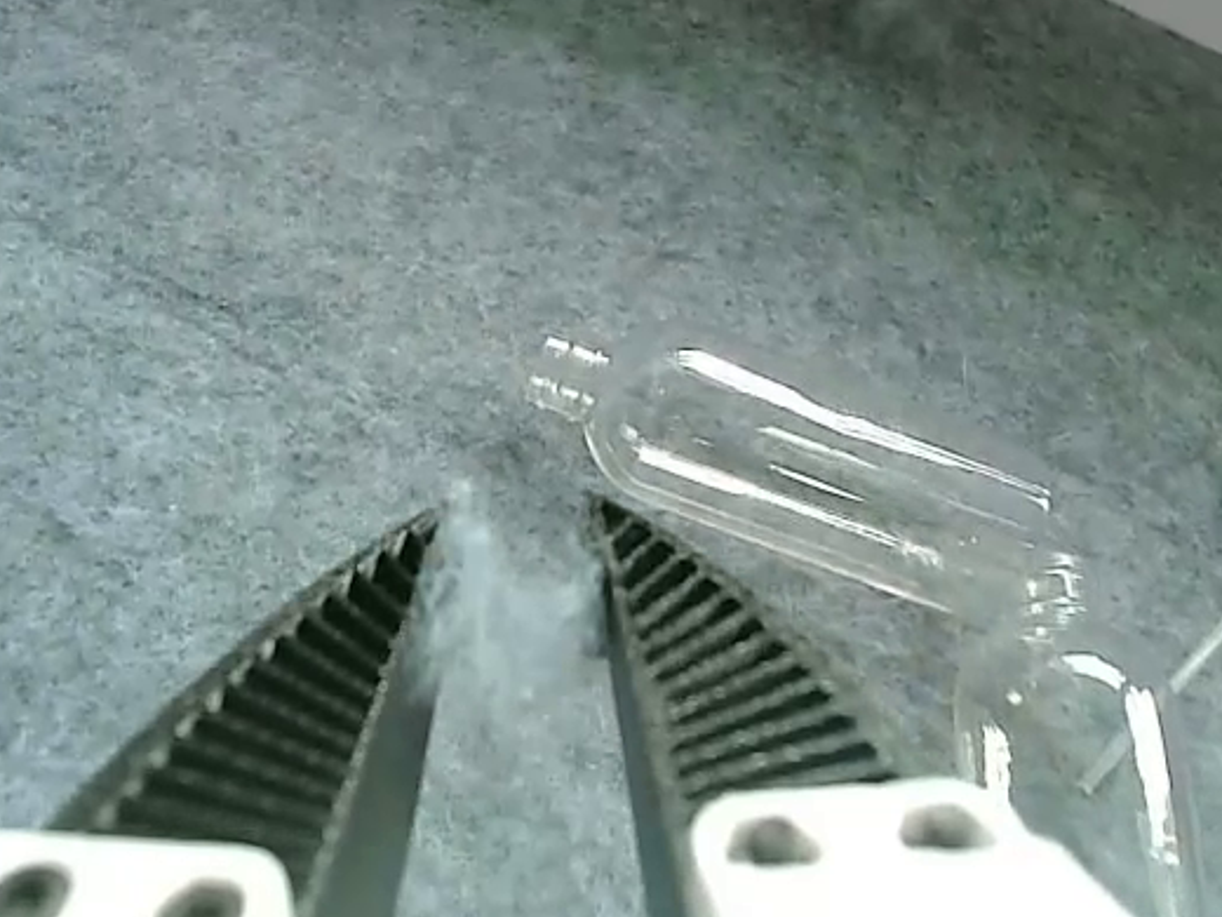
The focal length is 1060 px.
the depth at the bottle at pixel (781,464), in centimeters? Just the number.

26.0

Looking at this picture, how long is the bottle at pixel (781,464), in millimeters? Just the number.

133

